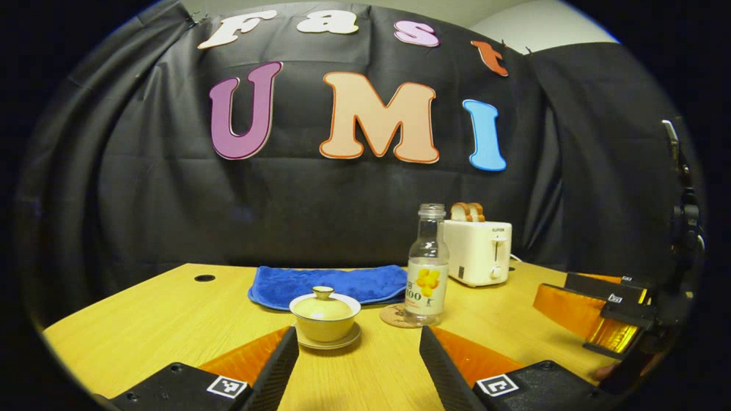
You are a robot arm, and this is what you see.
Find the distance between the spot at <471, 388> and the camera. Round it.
It's roughly 6 centimeters from the lens.
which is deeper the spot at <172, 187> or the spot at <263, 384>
The spot at <172, 187> is further away.
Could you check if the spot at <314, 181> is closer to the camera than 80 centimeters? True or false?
True
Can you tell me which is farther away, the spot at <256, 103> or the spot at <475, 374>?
The spot at <256, 103> is farther.
